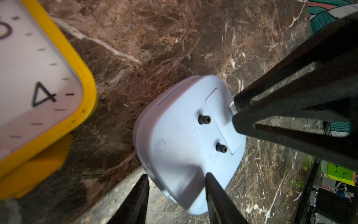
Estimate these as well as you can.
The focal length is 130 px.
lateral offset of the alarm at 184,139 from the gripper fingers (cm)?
0.6 centimetres right
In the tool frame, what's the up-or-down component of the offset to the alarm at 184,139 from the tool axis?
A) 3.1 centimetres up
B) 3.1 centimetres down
A
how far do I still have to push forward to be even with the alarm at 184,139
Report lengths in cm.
0.6 centimetres
